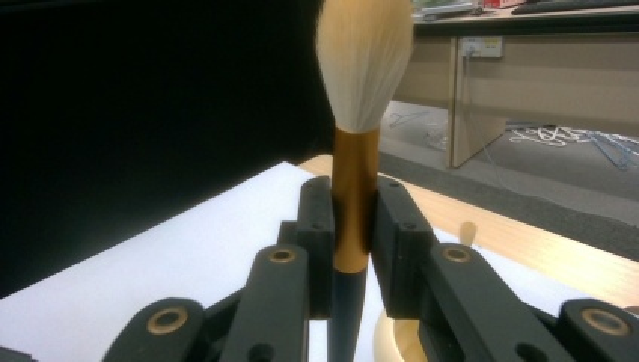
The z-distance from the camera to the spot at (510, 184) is 163.9 cm.
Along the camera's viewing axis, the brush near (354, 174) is 9.0 cm out.
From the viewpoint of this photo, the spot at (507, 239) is 41.1 cm away.
